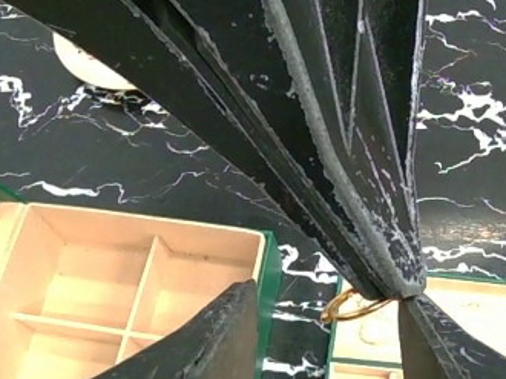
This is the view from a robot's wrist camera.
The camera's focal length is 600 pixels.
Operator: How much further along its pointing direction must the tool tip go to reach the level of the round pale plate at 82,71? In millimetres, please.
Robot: 343
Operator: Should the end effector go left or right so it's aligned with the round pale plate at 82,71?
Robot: left
